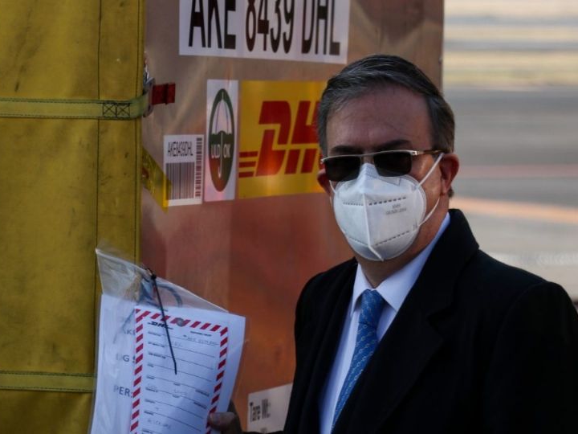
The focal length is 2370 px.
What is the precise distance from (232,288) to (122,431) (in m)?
1.25

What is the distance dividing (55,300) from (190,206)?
580mm

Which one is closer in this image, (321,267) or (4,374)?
(4,374)

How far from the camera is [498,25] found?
73.4m

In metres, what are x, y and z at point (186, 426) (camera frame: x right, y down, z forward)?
(-0.21, 0.44, 4.92)

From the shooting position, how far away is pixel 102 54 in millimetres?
5203

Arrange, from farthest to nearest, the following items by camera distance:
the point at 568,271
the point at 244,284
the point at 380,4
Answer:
the point at 568,271, the point at 380,4, the point at 244,284

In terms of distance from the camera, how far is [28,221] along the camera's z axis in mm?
5290

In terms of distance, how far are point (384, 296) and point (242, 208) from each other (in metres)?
1.59

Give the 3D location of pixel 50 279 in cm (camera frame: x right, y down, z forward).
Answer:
(-53, 14, 531)

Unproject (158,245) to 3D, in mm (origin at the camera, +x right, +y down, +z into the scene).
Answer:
(-303, 66, 5495)

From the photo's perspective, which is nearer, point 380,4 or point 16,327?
point 16,327

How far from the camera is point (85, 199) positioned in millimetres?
5254

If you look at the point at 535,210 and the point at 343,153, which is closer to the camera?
the point at 343,153

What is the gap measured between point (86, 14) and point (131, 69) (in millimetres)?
157

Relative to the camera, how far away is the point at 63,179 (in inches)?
207

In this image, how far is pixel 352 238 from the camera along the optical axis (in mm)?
4796

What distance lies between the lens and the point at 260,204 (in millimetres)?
6423

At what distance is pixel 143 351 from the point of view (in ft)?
16.3

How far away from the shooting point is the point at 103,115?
205 inches

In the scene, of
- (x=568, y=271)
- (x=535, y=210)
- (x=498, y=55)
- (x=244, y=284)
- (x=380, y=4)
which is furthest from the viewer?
(x=498, y=55)

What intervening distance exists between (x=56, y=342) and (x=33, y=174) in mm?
384

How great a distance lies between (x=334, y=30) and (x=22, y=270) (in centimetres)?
194
